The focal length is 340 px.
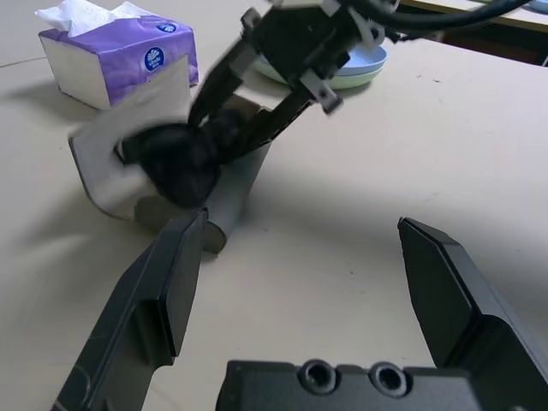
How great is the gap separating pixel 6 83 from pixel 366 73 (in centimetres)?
41.5

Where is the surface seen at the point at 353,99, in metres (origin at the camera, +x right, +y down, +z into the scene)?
(0.098, -0.134, 0.414)

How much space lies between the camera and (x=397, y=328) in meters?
0.19

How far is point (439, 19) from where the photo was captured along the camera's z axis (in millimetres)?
144

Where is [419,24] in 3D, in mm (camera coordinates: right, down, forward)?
(62, -79, 142)

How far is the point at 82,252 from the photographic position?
0.697ft

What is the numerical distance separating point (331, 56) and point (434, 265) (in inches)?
5.95

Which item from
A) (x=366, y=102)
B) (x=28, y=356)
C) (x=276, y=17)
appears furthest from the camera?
(x=366, y=102)

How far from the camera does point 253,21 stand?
8.57 inches

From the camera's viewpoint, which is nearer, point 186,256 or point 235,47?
point 186,256

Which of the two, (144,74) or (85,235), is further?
(144,74)

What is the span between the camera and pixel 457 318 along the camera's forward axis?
0.275 feet

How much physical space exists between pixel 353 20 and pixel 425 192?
163 millimetres

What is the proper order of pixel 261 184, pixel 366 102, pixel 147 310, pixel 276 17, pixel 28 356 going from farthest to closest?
pixel 366 102 → pixel 261 184 → pixel 276 17 → pixel 28 356 → pixel 147 310

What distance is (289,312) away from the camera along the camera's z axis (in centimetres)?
19.4

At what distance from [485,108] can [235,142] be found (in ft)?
1.18

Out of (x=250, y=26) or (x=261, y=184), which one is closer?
(x=250, y=26)

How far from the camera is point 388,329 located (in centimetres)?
19.1

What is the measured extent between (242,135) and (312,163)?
8.7 centimetres

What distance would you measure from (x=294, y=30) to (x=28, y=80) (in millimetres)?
345

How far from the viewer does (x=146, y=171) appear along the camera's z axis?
0.18 metres

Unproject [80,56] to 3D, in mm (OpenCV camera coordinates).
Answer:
(-178, -140, 307)

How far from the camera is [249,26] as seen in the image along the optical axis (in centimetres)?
21.7
